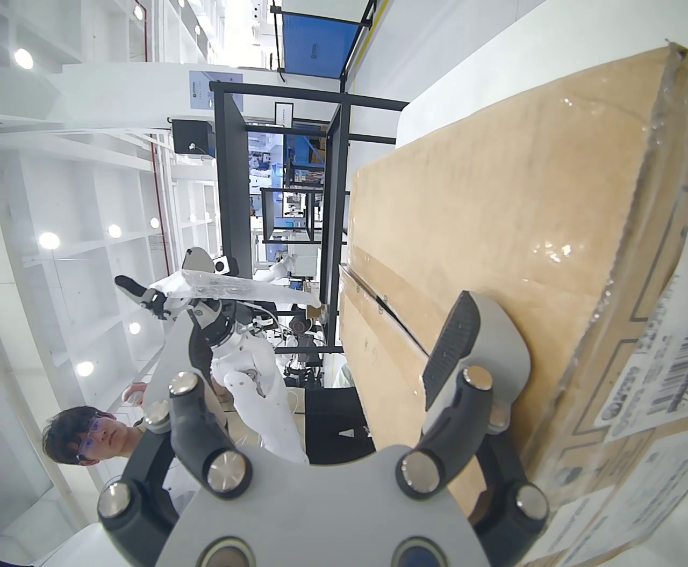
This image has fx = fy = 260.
The camera is separated from point <542, 253> by 7.8 cm.
Point <140, 164> appears at a camera distance of 387.2 cm.
The camera sees point <445, 311> at a depth of 13.3 cm.
